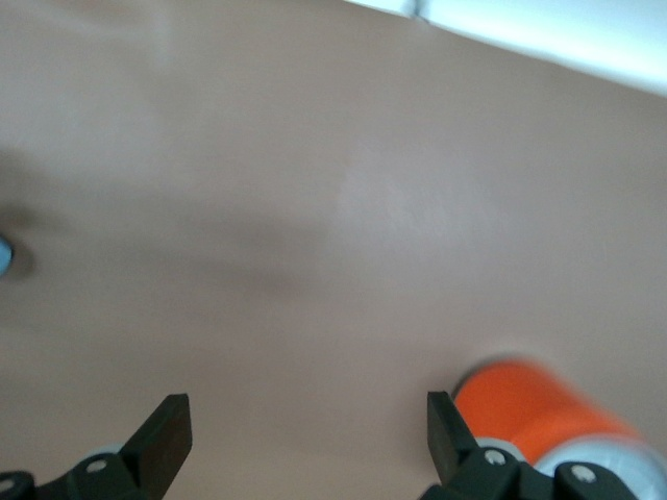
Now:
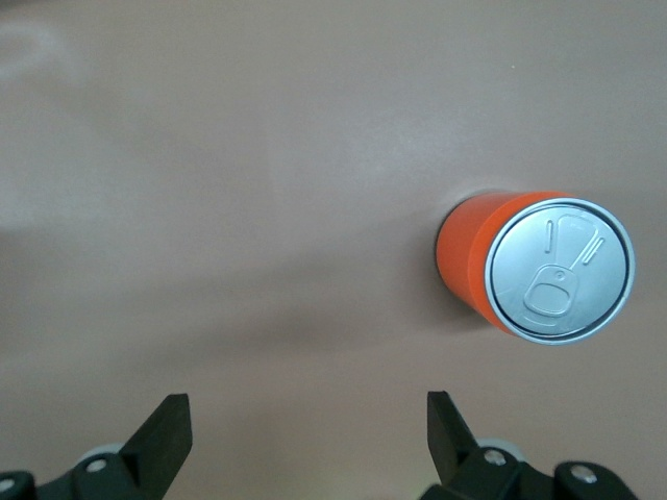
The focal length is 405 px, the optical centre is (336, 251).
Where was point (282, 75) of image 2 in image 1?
[379, 162]
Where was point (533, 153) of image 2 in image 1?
[586, 342]
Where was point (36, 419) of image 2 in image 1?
out of view
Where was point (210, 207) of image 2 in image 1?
[245, 258]
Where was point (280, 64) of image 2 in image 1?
[382, 150]
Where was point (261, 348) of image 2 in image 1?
[234, 419]
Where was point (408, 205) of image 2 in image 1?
[445, 341]
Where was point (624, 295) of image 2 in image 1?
out of view
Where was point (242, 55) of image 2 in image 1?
[347, 124]
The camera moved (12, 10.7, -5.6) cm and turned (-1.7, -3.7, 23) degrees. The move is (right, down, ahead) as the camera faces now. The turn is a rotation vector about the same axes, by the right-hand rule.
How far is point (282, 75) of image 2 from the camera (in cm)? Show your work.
In image 1: (379, 162)
Lens distortion: small
Corrected for the turn = (379, 162) rotated by (1.7, 3.7, -23) degrees = (364, 134)
Disparity in x = 364 - 282 = 82 px
Pixels from centre = 364 - 336 = 28 px
Depth = (focal length · move right - pixels from centre · move ahead) / disparity = (405 · 12 - 28 · (-5.6)) / 82 = (4860 - (-156.8)) / 82 = 5016.8 / 82 = 61.2 cm
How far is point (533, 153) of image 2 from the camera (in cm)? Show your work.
In image 1: (586, 342)
Lens distortion: small
Corrected for the turn = (586, 342) rotated by (1.7, 3.7, -23) degrees = (637, 219)
Disparity in x = 637 - 533 = 104 px
Pixels from centre = 637 - 336 = 301 px
Depth = (focal length · move right - pixels from centre · move ahead) / disparity = (405 · 12 - 301 · (-5.6)) / 104 = (4860 - (-1685.6)) / 104 = 6545.6 / 104 = 62.9 cm
